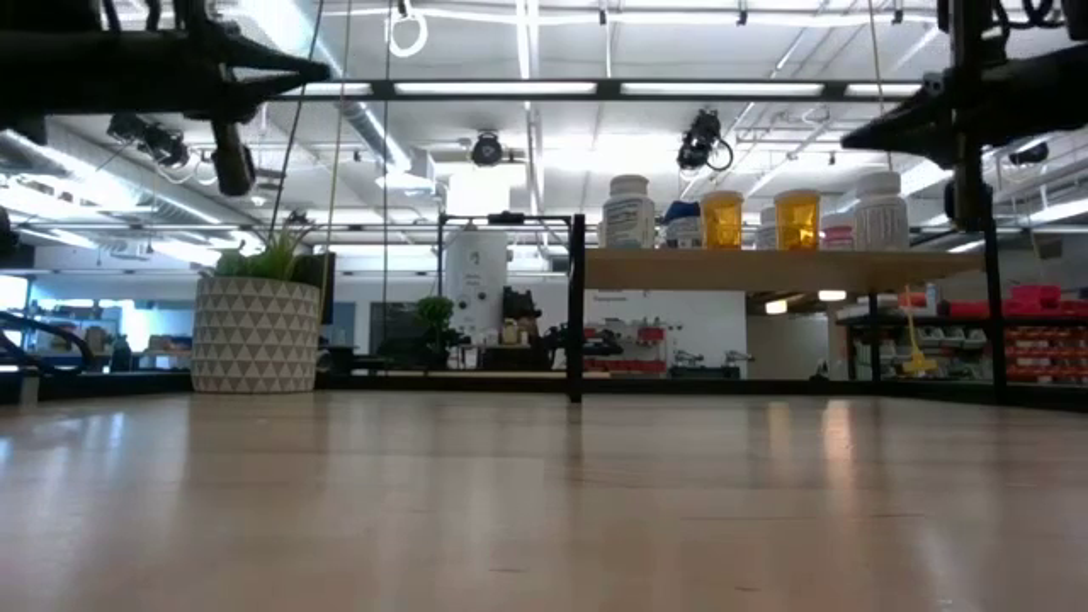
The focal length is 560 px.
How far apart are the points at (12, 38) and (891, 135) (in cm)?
64.2
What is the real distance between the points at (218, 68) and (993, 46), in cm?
60.6
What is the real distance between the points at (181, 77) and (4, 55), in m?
0.10
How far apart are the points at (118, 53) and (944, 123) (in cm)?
65.8
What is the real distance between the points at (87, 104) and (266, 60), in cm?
12.6
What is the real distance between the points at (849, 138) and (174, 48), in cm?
51.5
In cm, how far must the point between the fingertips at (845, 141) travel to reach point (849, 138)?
0.8
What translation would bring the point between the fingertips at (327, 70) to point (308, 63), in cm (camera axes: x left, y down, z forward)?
0.9, 0.1, -1.5
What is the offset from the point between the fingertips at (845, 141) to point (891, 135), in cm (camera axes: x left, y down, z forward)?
-2.9, -0.1, -1.4
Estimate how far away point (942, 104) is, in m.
0.41
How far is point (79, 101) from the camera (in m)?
0.39
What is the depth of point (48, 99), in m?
0.39
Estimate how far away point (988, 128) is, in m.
0.43
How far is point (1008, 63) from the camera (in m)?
0.41
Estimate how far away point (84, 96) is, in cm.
39.0
